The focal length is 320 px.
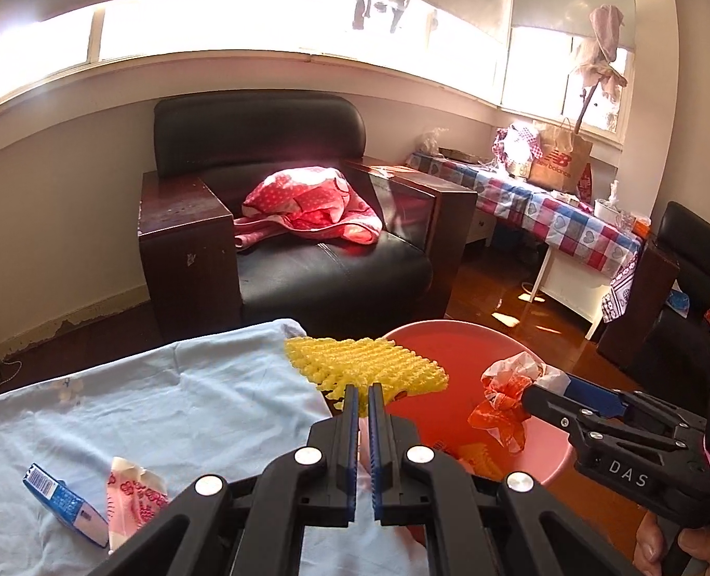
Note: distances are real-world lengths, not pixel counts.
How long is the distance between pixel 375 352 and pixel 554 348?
128.8 centimetres

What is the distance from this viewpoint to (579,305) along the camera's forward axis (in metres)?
1.240

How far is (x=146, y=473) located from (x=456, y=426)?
38.9 centimetres

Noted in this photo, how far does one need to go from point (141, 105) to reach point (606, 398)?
51.48 inches

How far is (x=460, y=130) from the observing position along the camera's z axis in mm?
1835

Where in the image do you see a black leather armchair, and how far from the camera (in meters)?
(315, 262), 0.792 meters

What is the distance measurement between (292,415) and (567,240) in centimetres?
136.6

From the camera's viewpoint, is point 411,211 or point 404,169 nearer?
point 411,211

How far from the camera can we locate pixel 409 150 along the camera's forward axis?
1.701 meters

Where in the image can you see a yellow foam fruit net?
(367,368)

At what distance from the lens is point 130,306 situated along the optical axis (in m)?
1.109

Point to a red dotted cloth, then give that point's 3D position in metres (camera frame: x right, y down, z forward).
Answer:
(310, 204), at (-0.132, -0.247, 0.921)

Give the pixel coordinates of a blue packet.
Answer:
(67,500)

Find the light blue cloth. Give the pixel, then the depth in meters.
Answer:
(159, 413), 0.256 meters

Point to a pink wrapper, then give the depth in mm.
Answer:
(132, 495), 157 mm

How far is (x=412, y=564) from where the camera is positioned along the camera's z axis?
0.157 metres

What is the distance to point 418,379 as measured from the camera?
0.156 m

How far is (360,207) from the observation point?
1089mm

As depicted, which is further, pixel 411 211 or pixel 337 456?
pixel 411 211

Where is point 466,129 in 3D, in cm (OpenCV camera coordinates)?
(72.3, -106.5, 185.3)

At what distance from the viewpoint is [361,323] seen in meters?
0.832

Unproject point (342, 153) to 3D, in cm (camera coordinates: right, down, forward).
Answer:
(-5.0, -52.2, 116.6)

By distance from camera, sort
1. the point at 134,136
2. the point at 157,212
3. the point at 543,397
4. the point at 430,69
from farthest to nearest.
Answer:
the point at 430,69 > the point at 134,136 > the point at 157,212 > the point at 543,397
